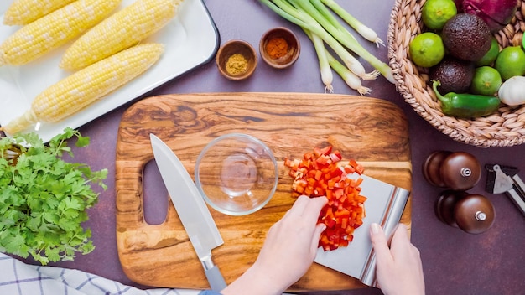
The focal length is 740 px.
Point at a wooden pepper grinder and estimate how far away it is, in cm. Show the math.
Pixel: (465, 211)
Edges: (436, 202), (493, 219)
Size in the image = sqrt((493 - 436)^2 + (219 - 202)^2) = 59 px
Actual size ≈ 8.8 cm
Depth = focal length * actual size / size in the image = 740 * 8.8 / 59 = 110.4 cm
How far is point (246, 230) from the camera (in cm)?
110.0
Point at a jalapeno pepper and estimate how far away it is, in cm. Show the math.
Pixel: (465, 104)
Edges: (438, 98), (496, 108)
Size in the image = sqrt((496 - 438)^2 + (108 - 98)^2) = 59 px
Actual size ≈ 8.5 cm
Depth = focal length * actual size / size in the image = 740 * 8.5 / 59 = 106.6 cm
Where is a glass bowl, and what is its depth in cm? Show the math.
Pixel: (236, 173)
Edges: (199, 155), (273, 193)
Size in the image = sqrt((273 - 199)^2 + (193 - 155)^2) = 83 px
Actual size ≈ 12.6 cm
Depth = focal length * actual size / size in the image = 740 * 12.6 / 83 = 112.3 cm
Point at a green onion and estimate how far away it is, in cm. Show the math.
Pixel: (322, 61)
Edges: (314, 33), (331, 92)
Size in the image = sqrt((331 - 314)^2 + (92 - 33)^2) = 61 px
Actual size ≈ 9.5 cm
Depth = focal length * actual size / size in the image = 740 * 9.5 / 61 = 115.2 cm
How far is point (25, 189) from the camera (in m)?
1.001
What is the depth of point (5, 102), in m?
1.133
